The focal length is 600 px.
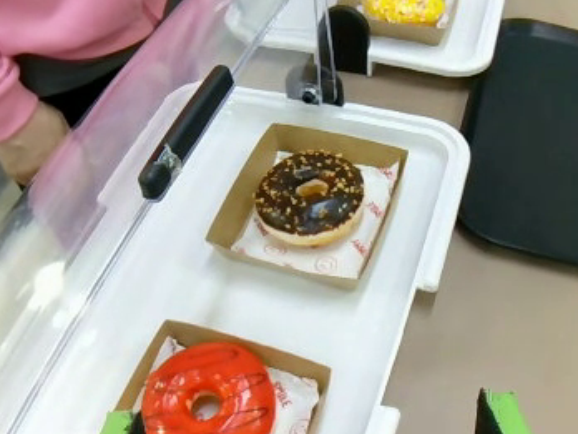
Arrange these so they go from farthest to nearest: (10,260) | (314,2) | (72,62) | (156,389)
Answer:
(72,62)
(314,2)
(156,389)
(10,260)

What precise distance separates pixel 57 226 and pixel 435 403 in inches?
11.09

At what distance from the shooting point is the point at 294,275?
46.1 cm

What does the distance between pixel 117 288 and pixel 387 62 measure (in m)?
0.357

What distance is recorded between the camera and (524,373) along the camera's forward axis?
1.348ft

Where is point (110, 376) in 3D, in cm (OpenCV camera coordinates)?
(-13.9, 12.2, 43.9)

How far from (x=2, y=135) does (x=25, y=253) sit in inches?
12.91

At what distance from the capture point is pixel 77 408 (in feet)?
1.391

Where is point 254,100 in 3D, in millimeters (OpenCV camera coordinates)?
(-34, -115, 585)

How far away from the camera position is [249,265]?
1.598 feet

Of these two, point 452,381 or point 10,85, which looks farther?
point 10,85

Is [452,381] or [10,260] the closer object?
[10,260]

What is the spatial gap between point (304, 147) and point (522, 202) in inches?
8.01

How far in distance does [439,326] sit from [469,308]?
0.029m

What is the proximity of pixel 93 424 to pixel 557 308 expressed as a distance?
0.371 metres

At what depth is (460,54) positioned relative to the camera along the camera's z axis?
2.015 ft

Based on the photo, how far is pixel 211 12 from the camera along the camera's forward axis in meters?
0.424

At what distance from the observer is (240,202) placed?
1.661 ft

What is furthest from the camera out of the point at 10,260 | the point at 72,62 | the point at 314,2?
the point at 72,62

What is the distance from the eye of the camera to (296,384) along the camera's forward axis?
1.355ft

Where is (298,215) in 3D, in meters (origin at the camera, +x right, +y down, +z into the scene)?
(0.008, -0.002, 0.492)

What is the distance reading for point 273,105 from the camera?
0.578 meters

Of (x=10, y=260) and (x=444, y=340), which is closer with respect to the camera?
(x=10, y=260)
